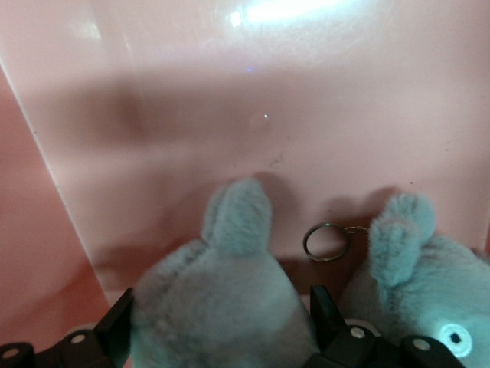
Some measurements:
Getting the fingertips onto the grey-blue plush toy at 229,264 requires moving 0.1 inches right, 1.3 inches up and 1.6 inches back.
